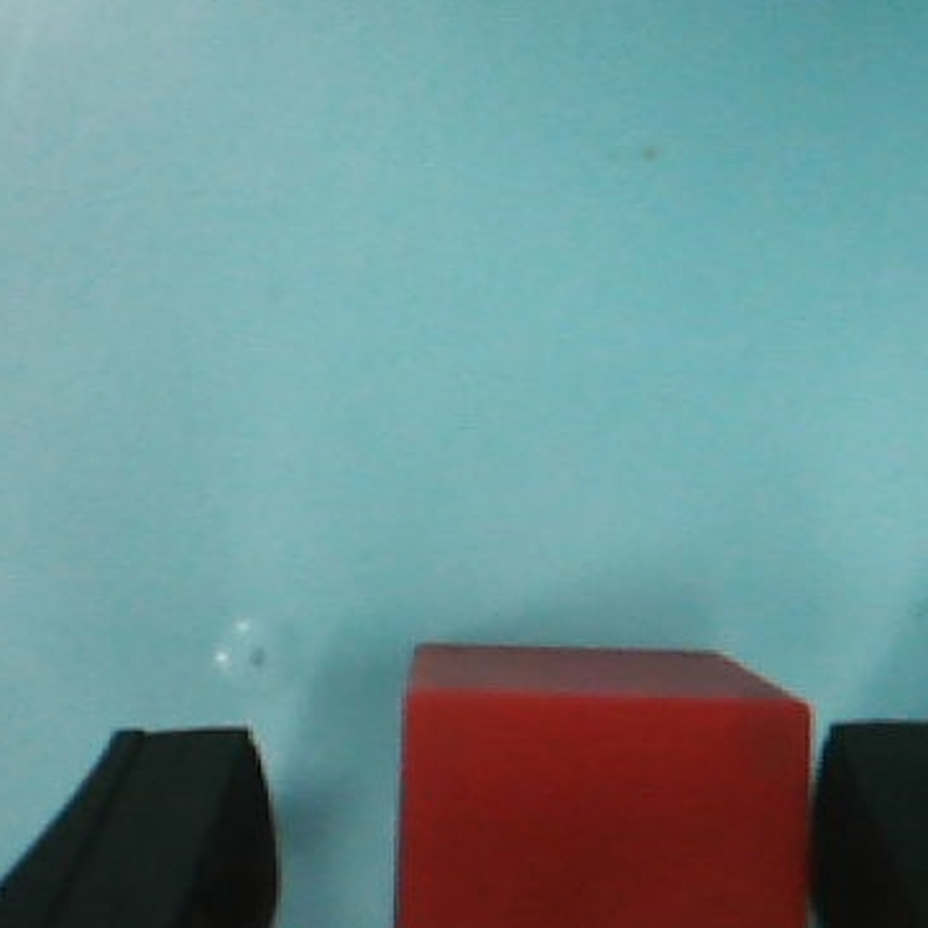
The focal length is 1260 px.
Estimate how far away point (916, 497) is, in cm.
16.1
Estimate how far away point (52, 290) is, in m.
0.153
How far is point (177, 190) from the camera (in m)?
0.155
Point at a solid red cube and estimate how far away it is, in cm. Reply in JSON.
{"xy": [607, 801], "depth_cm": 11.6}
